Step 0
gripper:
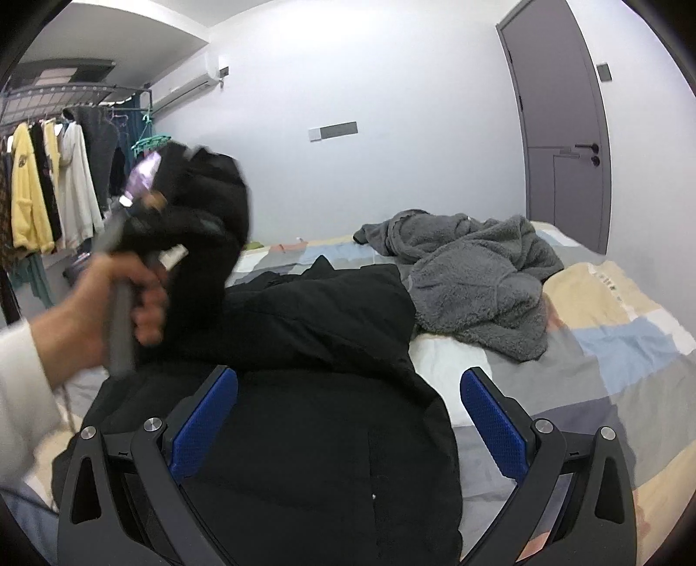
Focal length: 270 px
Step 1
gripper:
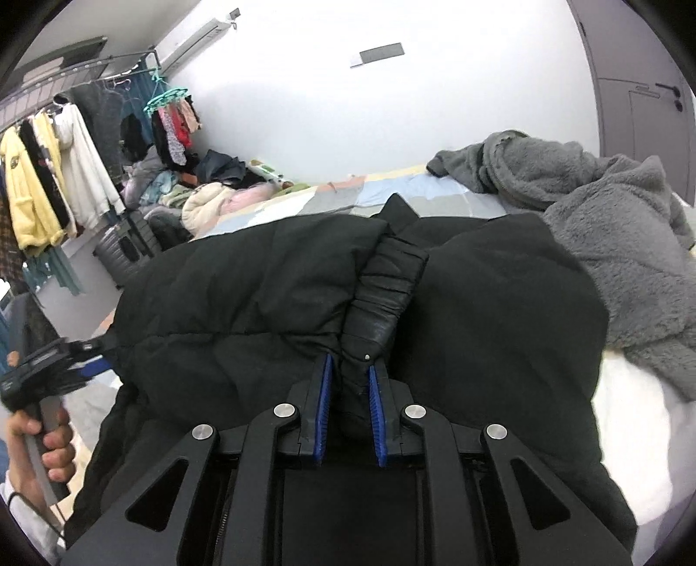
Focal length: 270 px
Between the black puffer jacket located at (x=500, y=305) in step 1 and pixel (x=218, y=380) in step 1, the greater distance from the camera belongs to pixel (x=218, y=380) in step 1.
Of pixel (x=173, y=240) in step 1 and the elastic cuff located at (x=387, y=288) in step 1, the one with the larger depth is pixel (x=173, y=240) in step 1.
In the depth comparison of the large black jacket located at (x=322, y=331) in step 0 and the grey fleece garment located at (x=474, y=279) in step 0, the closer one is the large black jacket.
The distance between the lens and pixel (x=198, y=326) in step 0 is thirty-five centimetres.
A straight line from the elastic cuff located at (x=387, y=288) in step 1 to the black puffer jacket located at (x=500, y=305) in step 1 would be six centimetres long.
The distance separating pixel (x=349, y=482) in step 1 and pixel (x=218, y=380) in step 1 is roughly ten centimetres.
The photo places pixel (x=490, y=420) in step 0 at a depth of eight centimetres.
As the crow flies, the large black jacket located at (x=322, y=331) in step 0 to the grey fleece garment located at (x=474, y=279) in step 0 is twenty-six centimetres.
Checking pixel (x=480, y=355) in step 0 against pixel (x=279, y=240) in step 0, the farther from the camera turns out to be pixel (x=279, y=240) in step 0.
